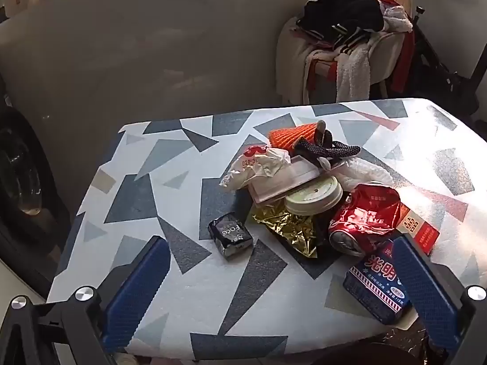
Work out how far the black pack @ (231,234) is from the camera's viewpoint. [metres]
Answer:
0.380 metres
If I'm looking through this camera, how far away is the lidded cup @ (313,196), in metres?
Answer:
0.380 metres
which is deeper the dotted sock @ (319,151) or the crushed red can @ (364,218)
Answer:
The dotted sock
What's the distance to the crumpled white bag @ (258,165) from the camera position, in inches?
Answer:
16.7 inches
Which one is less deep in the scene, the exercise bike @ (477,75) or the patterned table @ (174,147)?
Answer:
The patterned table
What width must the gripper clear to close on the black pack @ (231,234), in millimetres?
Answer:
51 millimetres
